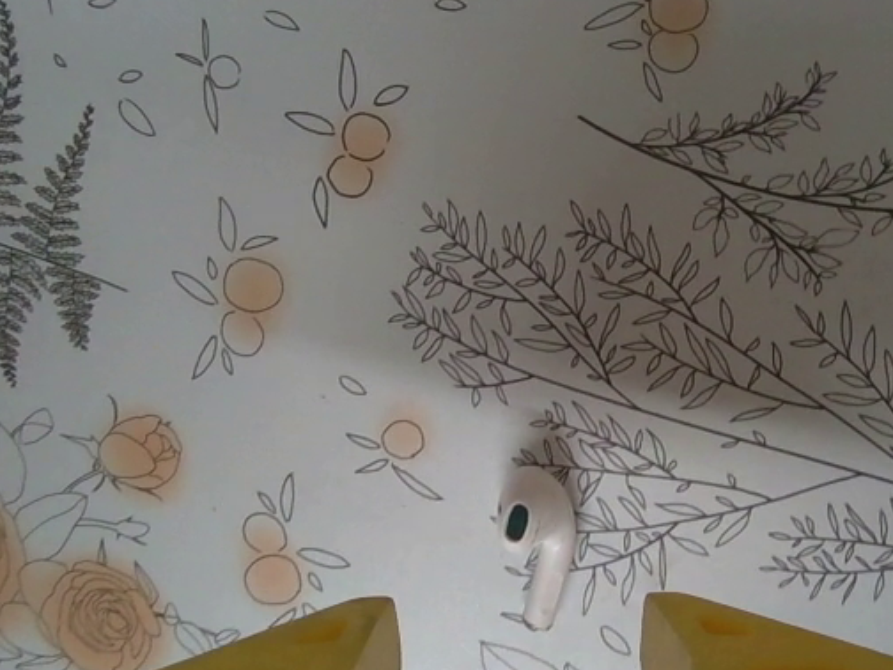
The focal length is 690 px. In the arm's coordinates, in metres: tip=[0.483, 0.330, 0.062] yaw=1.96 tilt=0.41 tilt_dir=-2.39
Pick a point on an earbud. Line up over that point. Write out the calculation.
Earbud: at (537, 541)
Going straight down, the gripper lands at: (548, 538)
Error right in the picture ~ -0.002 m
Error up in the picture ~ -0.001 m
Picture right, in the arm's axes = (cos(yaw), sin(yaw)) = (cos(1.96), sin(1.96)) = (-0.379, 0.925)
Picture up, in the arm's axes = (-sin(yaw), cos(yaw)) = (-0.925, -0.379)
Move = error right * picture right + error up * picture up = -0.002 * (-0.379, 0.925) + (-0.001) * (-0.925, -0.379) = (0.002, -0.001) m
New position = tip + move = (0.483, 0.330) + (0.002, -0.001) = (0.485, 0.329) m
Length of the move = sqrt(0.002**2 + (-0.001)**2) = 0.002 m
Lined up to begin with (within 0.02 m)? 0.002 < 0.02, so yes
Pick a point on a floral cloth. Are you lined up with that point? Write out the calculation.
Floral cloth: at (826, 98)
Going straight down, the gripper lands at: (548, 538)
Error right in the picture ~ 0.050 m
Error up in the picture ~ 0.079 m
Picture right, in the arm's axes = (cos(yaw), sin(yaw)) = (cos(1.96), sin(1.96)) = (-0.379, 0.925)
Picture up, in the arm's axes = (-sin(yaw), cos(yaw)) = (-0.925, -0.379)
Move = error right * picture right + error up * picture up = 0.050 * (-0.379, 0.925) + 0.079 * (-0.925, -0.379) = (-0.092, 0.016) m
New position = tip + move = (0.483, 0.330) + (-0.092, 0.016) = (0.391, 0.346) m
Length of the move = sqrt((-0.092)**2 + 0.016**2) = 0.093 m
Lined up (within 0.02 m)? 0.093 >= 0.02, so no
